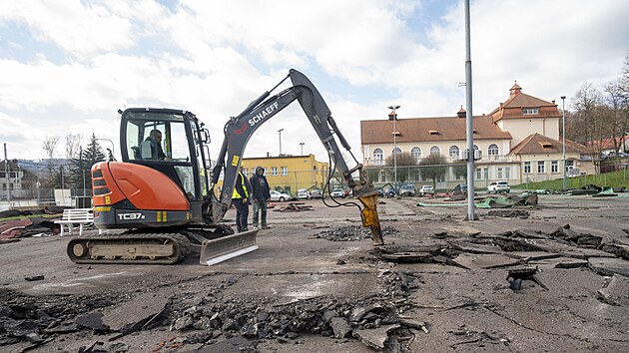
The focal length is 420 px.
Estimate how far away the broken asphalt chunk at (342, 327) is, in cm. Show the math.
Edges: (330, 327), (351, 327)
Real size ≈ 20.0 cm
Size in pixels = 351 − 330 = 21 px
Depth = focal length × real size ÷ size in pixels = 420 × 20.0 ÷ 21 = 400.0 cm
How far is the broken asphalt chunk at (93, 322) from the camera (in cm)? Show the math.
Edges: (75, 321), (103, 315)
Real size ≈ 31.3 cm
Size in pixels = √((103 − 75)² + (321 − 315)²) = 29 px
Depth = focal length × real size ÷ size in pixels = 420 × 31.3 ÷ 29 = 453.3 cm
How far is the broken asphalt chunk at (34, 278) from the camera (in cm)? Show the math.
Edges: (24, 279), (44, 277)
Real size ≈ 34.2 cm
Size in pixels = √((44 − 24)² + (279 − 277)²) = 20 px
Depth = focal length × real size ÷ size in pixels = 420 × 34.2 ÷ 20 = 718.2 cm
